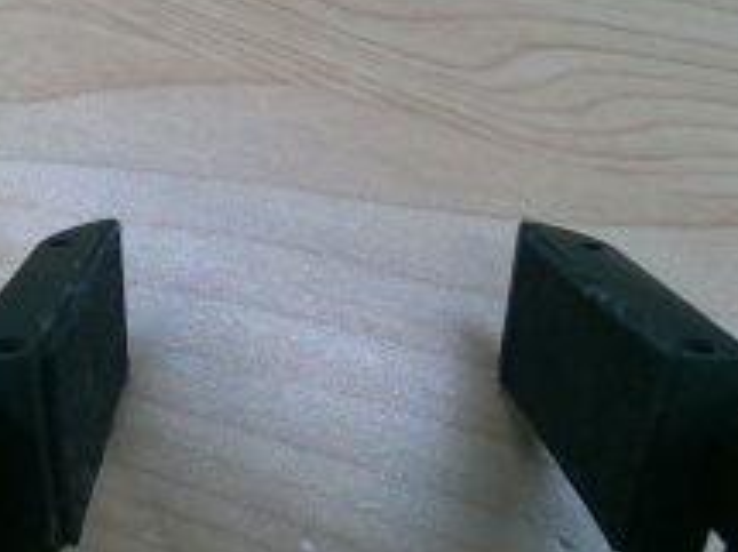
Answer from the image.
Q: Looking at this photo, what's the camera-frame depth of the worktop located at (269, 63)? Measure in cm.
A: ~13.6 centimetres
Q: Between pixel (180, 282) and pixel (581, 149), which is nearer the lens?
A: pixel (180, 282)
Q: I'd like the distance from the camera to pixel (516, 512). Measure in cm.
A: ~10.8 centimetres
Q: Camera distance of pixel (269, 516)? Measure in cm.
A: ~10.2 centimetres
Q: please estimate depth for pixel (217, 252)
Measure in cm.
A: ~11.8 centimetres
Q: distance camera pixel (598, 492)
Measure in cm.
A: ~8.2 centimetres
